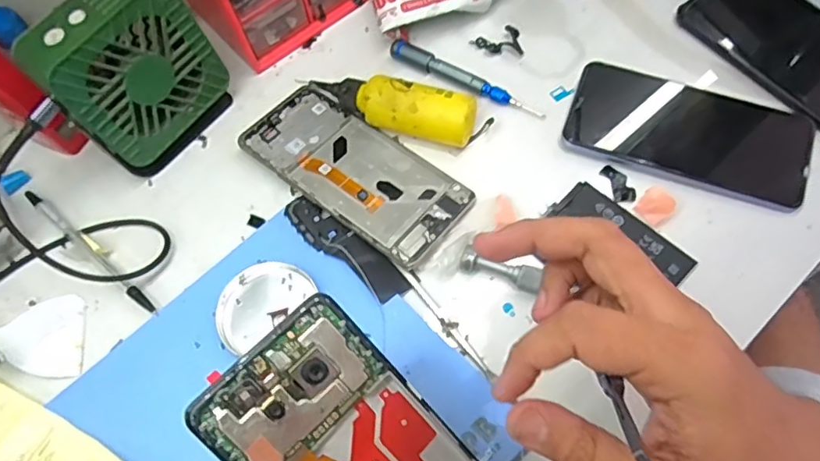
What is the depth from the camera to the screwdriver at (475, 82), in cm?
42.7
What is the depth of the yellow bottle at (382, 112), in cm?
40.6
